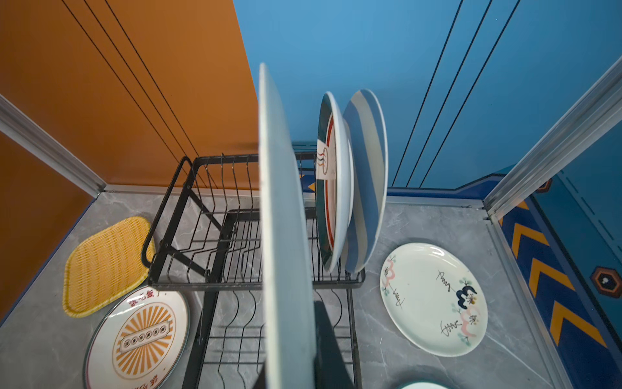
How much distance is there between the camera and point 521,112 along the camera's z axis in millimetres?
406

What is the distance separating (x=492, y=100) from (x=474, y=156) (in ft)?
0.445

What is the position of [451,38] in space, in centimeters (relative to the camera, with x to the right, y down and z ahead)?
(22.4, -21.3, 33.0)

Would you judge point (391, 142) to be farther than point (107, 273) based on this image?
No

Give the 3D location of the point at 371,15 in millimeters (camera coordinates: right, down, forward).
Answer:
(99, -237, 319)

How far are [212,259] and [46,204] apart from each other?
1.634ft

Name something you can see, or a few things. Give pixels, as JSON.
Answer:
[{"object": "green-rimmed plate", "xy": [333, 181]}]

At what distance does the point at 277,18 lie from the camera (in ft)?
1.095

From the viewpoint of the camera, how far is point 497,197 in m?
0.561

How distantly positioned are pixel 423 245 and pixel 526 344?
22.2 cm

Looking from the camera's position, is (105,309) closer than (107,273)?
Yes

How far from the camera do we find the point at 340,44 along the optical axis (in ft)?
1.152

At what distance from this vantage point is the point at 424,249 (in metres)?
0.494

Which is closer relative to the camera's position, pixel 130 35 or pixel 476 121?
pixel 130 35

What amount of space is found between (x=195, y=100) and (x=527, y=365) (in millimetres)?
780

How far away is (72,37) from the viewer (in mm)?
386

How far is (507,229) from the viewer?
0.556 meters

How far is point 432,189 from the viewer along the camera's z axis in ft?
1.955
